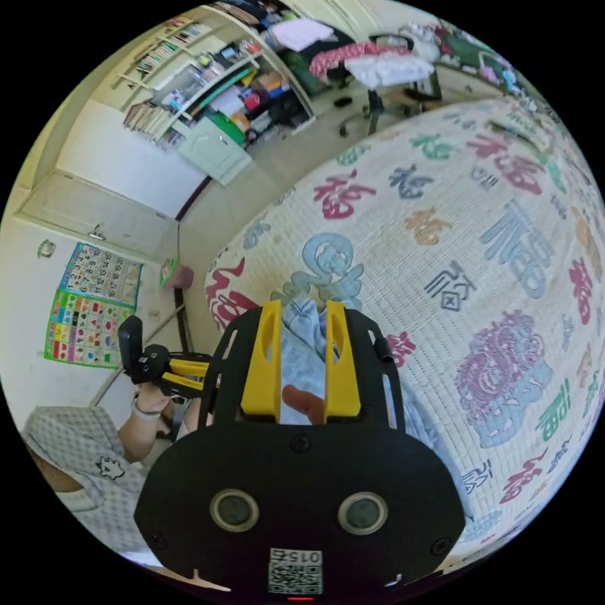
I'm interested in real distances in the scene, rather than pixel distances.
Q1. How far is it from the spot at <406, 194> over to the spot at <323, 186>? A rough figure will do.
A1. 19 cm

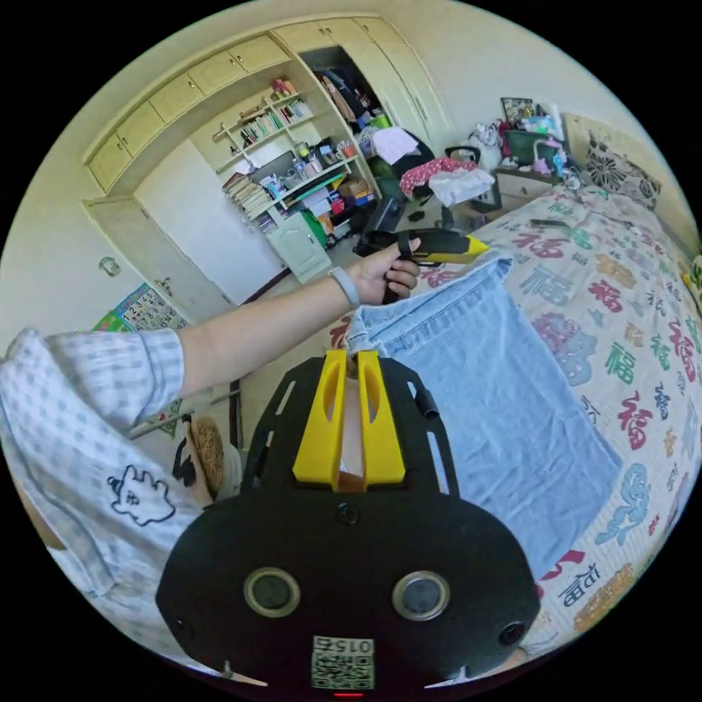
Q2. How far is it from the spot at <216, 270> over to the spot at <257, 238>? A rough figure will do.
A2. 83 cm

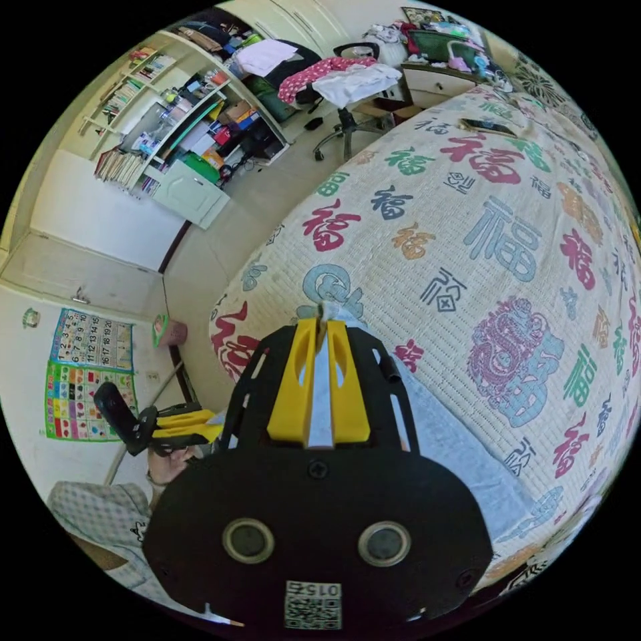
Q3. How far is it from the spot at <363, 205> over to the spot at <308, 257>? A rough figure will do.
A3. 20 cm

